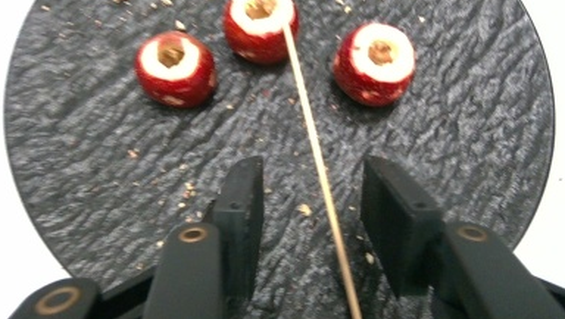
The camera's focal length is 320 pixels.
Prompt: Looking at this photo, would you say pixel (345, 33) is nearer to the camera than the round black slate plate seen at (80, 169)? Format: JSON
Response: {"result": false}

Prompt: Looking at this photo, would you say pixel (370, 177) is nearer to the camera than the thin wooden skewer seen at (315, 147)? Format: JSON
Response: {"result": true}

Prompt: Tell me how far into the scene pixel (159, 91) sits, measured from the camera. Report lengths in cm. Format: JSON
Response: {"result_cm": 11.9}

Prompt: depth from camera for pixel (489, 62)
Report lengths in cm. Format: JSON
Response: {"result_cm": 13.3}

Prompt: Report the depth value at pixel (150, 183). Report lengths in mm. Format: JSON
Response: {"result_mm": 118}

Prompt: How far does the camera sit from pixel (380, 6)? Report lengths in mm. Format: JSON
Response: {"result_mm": 149}

